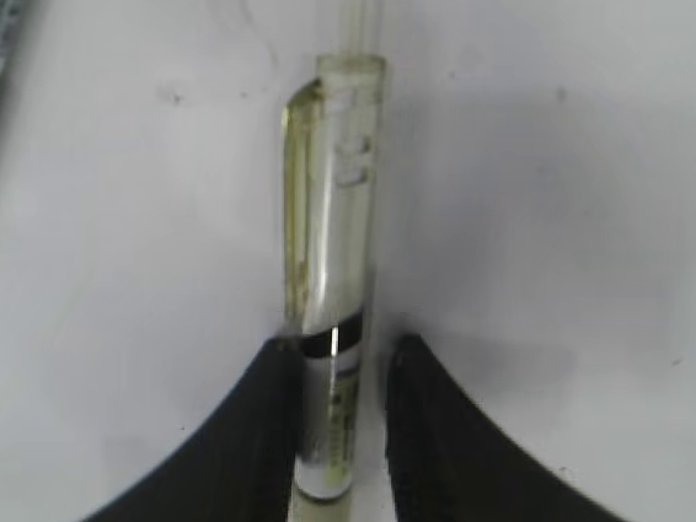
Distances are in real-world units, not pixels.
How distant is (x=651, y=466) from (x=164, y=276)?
10.5cm

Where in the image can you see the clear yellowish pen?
[332,326]

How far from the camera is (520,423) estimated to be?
0.124 m

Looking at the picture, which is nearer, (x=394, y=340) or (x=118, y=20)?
(x=118, y=20)

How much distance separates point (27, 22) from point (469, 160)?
7.5 cm

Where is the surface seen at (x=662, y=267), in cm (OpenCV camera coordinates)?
(5.5, 0.1, 10.8)

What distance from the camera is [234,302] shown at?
11.6cm

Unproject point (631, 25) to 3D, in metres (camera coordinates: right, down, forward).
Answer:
(0.043, -0.036, 0.091)

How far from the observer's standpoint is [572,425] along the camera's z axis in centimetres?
12.3

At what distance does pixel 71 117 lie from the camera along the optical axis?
102 millimetres

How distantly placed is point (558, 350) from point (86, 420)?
98 mm

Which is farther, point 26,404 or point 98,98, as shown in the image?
point 26,404

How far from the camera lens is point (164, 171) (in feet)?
0.344

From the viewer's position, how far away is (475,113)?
98 mm

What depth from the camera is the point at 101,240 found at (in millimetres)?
112

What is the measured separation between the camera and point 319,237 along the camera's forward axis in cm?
9.8

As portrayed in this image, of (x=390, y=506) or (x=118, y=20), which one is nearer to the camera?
(x=118, y=20)

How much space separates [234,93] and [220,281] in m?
0.035
